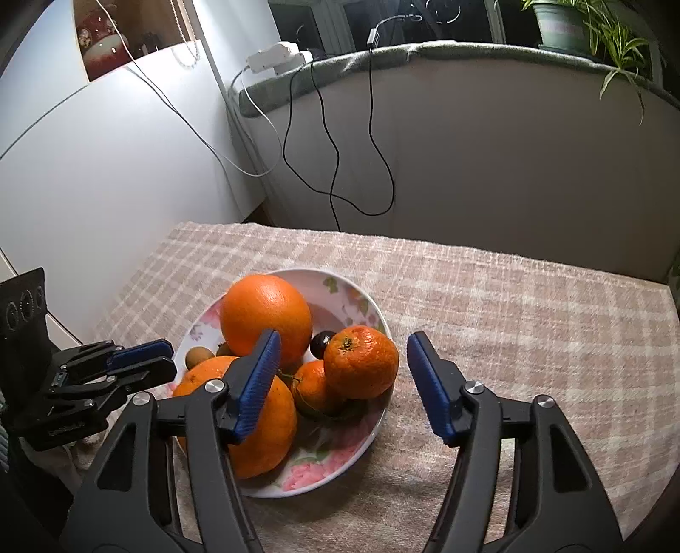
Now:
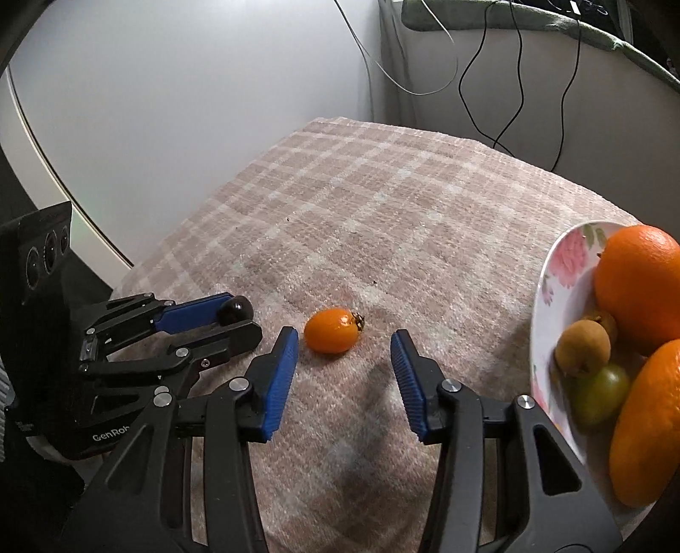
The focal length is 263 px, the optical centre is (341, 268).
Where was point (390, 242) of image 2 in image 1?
[174, 315]
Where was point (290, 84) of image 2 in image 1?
[157, 201]
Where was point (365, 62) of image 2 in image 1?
[218, 160]
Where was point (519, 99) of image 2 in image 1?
[334, 151]
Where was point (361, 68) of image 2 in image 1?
[216, 166]
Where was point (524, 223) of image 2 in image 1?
hidden
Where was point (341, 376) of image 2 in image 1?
hidden
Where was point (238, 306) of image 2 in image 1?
moved
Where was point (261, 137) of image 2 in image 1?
[145, 246]
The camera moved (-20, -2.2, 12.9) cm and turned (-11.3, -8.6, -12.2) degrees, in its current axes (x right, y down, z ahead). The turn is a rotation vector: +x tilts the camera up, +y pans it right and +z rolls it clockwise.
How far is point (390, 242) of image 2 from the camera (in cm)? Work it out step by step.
Same point in image 1: (174, 315)
Lens distortion: too large to triangulate
Depth: about 17.6 cm
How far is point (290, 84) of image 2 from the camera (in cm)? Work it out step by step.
Same point in image 1: (157, 201)
Lens distortion: too large to triangulate
Depth: about 32.3 cm
